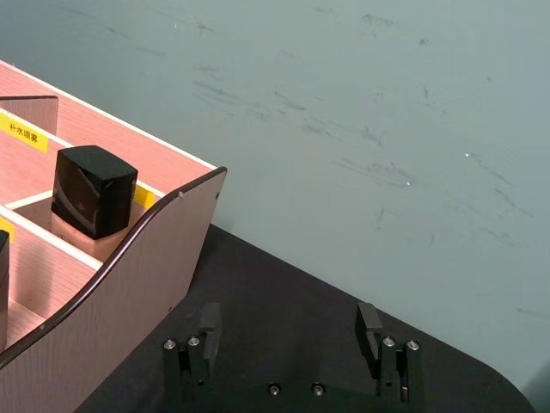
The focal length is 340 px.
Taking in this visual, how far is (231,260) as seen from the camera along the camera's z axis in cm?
39.1

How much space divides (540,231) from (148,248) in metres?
0.383

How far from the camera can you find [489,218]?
0.360 meters

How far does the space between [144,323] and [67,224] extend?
9.8 cm

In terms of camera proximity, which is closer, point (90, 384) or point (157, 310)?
point (90, 384)

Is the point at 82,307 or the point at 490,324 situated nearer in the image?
the point at 82,307

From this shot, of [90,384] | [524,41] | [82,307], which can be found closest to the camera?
[82,307]

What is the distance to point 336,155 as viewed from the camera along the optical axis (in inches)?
15.20

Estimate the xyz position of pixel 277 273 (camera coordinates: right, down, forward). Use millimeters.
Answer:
(5, 78, 399)

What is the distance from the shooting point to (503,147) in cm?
33.3

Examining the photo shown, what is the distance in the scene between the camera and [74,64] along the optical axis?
0.447 m

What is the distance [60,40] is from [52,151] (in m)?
0.295

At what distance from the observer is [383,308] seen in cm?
43.4

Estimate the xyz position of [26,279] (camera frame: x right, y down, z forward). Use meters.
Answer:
(-0.147, 0.043, 0.199)

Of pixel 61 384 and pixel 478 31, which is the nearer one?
pixel 61 384

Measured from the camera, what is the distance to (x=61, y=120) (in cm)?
29.7

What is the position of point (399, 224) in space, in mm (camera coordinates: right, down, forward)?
(146, 20, 392)

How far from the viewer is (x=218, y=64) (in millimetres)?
390

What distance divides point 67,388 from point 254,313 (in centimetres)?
17.6

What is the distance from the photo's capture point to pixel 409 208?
1.253 feet

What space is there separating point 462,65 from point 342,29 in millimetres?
121

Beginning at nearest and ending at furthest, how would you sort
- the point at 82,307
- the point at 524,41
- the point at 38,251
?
1. the point at 82,307
2. the point at 38,251
3. the point at 524,41

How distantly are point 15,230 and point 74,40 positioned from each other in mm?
356
